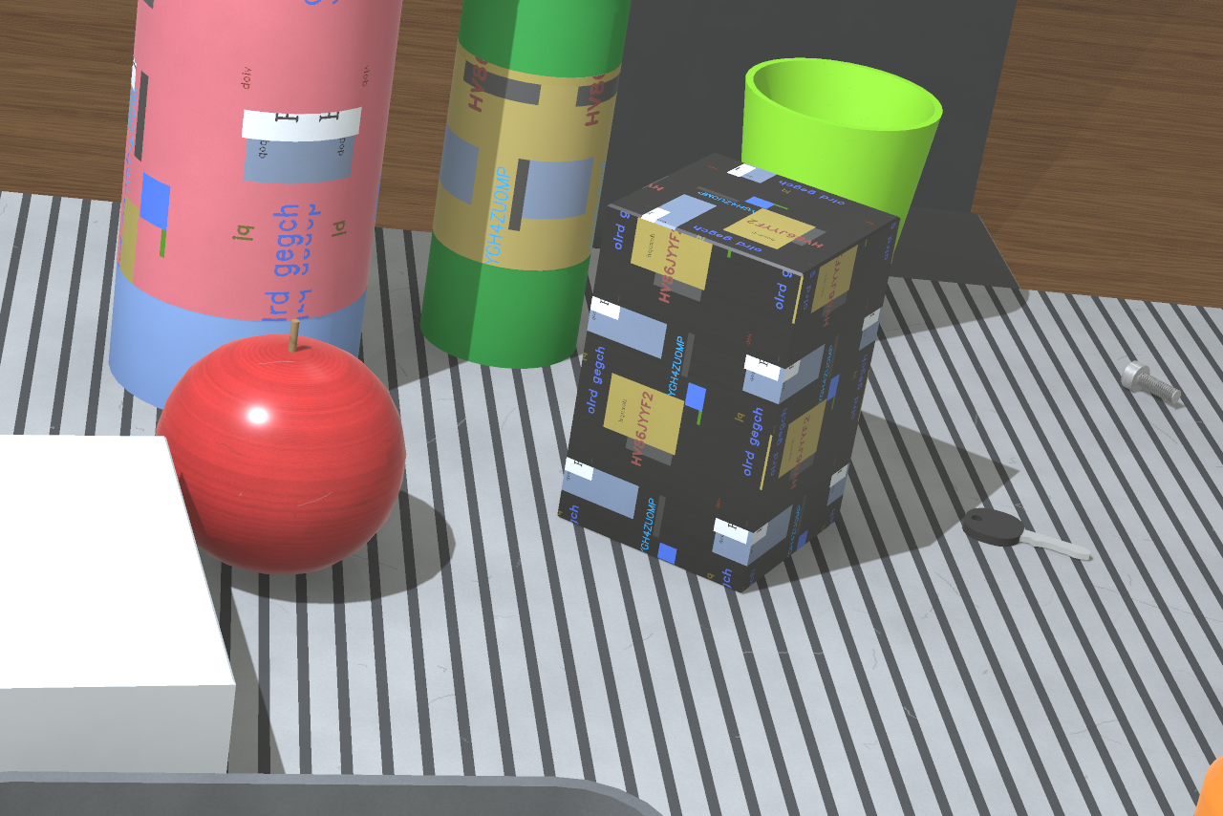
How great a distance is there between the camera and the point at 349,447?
874 mm

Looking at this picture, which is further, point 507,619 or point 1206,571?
point 1206,571

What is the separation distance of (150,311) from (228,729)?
0.267 meters

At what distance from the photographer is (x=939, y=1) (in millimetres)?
3126

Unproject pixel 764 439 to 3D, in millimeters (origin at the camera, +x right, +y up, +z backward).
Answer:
(49, -10, -919)

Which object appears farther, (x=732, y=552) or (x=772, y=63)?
(x=772, y=63)

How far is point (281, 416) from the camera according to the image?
2.848 ft

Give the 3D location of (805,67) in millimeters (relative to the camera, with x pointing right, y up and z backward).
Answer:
(77, 134, -1140)

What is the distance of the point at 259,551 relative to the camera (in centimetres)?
87.9

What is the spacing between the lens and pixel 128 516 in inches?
32.19

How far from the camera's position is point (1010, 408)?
43.54 inches

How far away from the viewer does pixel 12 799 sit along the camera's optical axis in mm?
706

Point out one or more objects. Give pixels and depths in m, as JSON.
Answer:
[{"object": "bolt", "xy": [1142, 379], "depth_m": 1.132}]

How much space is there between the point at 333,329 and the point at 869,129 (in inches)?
8.72

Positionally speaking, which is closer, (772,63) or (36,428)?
(36,428)

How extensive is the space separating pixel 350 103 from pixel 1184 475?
0.346 metres

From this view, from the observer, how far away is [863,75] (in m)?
1.142

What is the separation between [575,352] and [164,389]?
6.75 inches
